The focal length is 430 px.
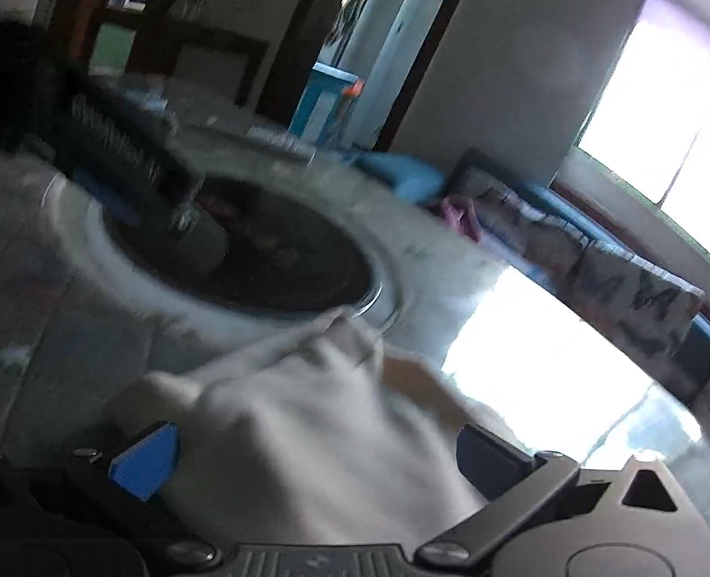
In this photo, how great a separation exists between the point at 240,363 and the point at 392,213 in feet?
1.237

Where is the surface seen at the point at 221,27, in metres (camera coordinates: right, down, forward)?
(-0.774, -1.620, 2.217)

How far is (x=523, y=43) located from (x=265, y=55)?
1.410 meters

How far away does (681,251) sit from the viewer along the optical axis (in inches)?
83.21

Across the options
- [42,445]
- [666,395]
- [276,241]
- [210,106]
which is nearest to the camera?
[42,445]

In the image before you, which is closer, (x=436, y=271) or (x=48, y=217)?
(x=48, y=217)

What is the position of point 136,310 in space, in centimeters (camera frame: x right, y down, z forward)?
(-11.5, 1.0, 20.9)

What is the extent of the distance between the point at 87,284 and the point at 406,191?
133.7 cm

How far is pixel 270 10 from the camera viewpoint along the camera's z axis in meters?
2.112

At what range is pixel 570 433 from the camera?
0.288 m

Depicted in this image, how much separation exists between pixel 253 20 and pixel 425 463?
8.721ft

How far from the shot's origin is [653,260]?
1.983 metres

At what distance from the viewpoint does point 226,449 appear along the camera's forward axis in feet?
0.458

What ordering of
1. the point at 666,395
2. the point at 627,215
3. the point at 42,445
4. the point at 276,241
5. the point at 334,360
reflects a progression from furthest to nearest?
the point at 627,215, the point at 666,395, the point at 276,241, the point at 334,360, the point at 42,445

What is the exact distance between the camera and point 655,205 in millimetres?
2245

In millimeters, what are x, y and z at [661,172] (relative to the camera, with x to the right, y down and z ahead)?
(1963, -776, 2179)

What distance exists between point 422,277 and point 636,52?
2.806 meters

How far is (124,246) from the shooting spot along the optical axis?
0.249 m

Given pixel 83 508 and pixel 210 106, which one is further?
pixel 210 106

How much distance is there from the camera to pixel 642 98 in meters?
2.097

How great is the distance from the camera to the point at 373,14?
3564 millimetres

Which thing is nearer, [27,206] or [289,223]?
[27,206]

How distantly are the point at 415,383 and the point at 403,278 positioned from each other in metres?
0.166
